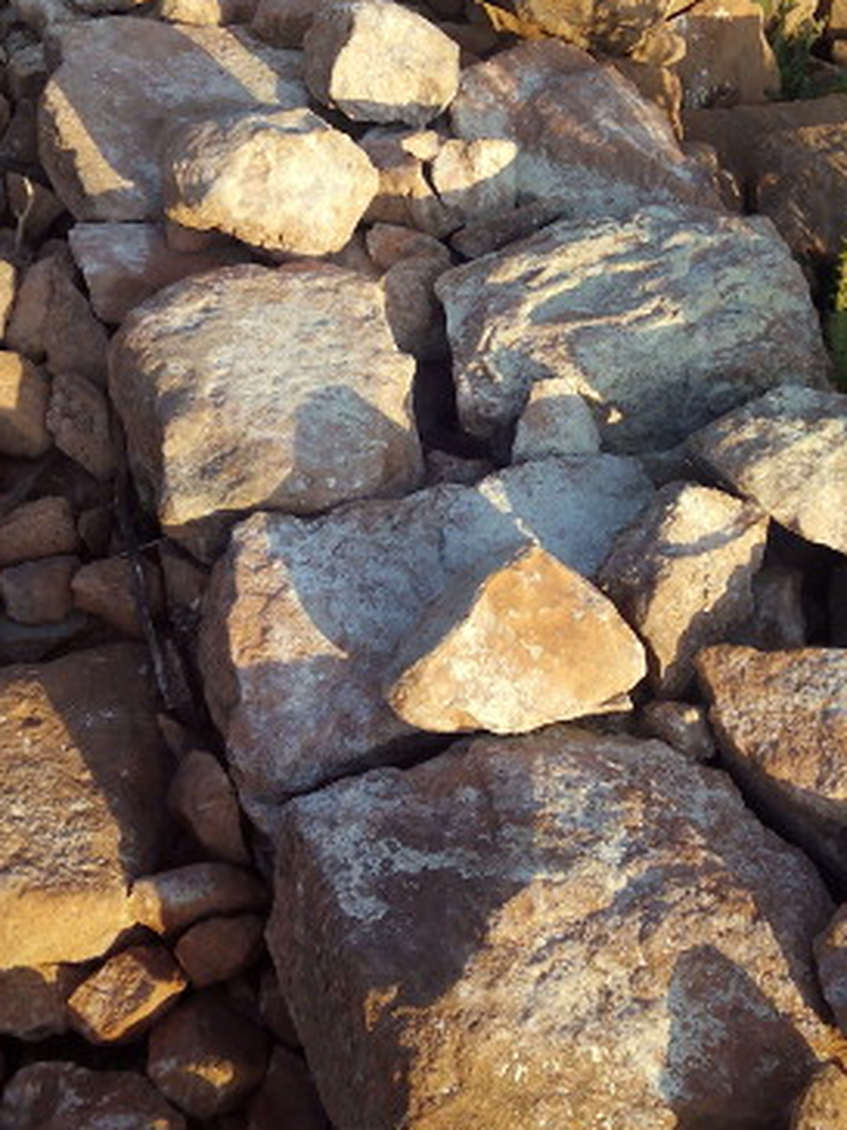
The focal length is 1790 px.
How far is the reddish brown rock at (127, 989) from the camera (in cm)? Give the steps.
Edges: (80, 1036), (170, 953)
True span ≈ 16.2 cm
Span in pixels = √((170 - 80)² + (1036 - 953)²) = 122 px
Distance from the camera = focal length × true span / span in pixels = 1790 × 16.2 / 122 = 237.7 cm
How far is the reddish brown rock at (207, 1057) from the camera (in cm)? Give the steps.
Edges: (164, 1098), (251, 1015)
True span ≈ 15.7 cm
Span in pixels = √((251 - 164)² + (1098 - 1015)²) = 120 px
Distance from the camera = focal length × true span / span in pixels = 1790 × 15.7 / 120 = 234.2 cm
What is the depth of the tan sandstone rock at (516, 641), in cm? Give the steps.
Edges: (395, 667), (646, 667)
True span ≈ 34.4 cm
Span in pixels = 646 - 395 = 251 px
Distance from the camera = focal length × true span / span in pixels = 1790 × 34.4 / 251 = 245.3 cm
